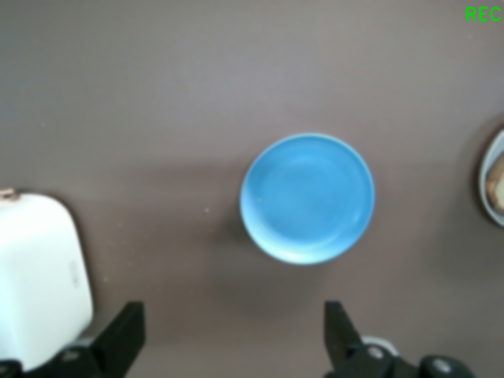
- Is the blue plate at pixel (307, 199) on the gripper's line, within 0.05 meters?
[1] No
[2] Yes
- 1
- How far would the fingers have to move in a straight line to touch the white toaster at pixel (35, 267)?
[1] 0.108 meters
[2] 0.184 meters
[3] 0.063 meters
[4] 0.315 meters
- 4
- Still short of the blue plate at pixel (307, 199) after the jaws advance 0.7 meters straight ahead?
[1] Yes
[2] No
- 2
